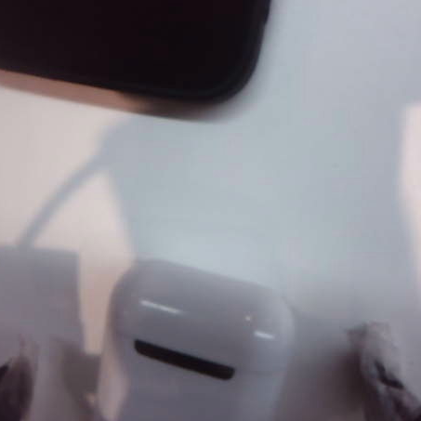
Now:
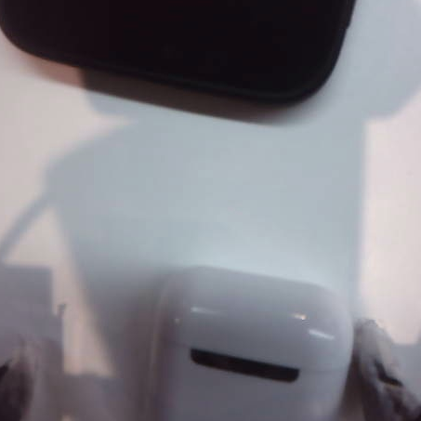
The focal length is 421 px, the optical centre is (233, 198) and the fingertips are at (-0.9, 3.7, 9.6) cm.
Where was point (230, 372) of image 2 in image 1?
[171, 365]
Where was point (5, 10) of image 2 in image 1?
out of view
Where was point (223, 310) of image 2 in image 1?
[170, 306]
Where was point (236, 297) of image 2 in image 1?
[183, 293]
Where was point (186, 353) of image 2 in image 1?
[131, 344]
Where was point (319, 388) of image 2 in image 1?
[253, 387]
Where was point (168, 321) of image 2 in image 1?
[117, 312]
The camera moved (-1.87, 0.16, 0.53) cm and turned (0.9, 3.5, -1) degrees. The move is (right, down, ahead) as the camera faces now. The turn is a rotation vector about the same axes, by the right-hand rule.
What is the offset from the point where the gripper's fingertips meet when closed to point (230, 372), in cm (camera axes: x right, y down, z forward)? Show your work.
In image 1: (171, 365)
Lens distortion: small
Without the rotation = (171, 365) rotated by (-0.9, -3.5, 1) degrees = (141, 373)
Parallax in x = 141 - 230 = -89 px
Pixels from centre = 141 - 233 = -92 px
Depth = (focal length * move right - pixels from centre * move ahead) / parallax = (421 * (-1.87) - (-92) * 0.53) / (-89) = (-787.27 - (-48.76)) / (-89) = -738.51 / (-89) = 8.3 cm
Right of the camera = (x - centre x) * depth / focal length = (230 - 233) * 8.3 / 421 = -0.1 cm
Down from the camera = (y - centre y) * depth / focal length = (372 - 198) * 8.3 / 421 = 3.4 cm
From the fingertips = (right, down, depth) - fingertips = (-0.1, 3.4, 8.3) - (-0.9, 3.7, 9.6) = (0.8, -0.3, -1.3) cm
Between the fingers? yes
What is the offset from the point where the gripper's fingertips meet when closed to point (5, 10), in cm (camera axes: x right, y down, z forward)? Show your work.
In image 1: out of view, so can't triangulate
Estimated depth: about 9.4 cm
Right of the camera = (x - centre x) * depth / focal length = (5 - 233) * 9.4 / 421 = -5.1 cm
Down from the camera = (y - centre y) * depth / focal length = (10 - 198) * 9.4 / 421 = -4.2 cm
From the fingertips = (right, down, depth) - fingertips = (-5.1, -4.2, 9.4) - (-0.9, 3.7, 9.6) = (-4.2, -7.9, -0.2) cm
Between the fingers? no
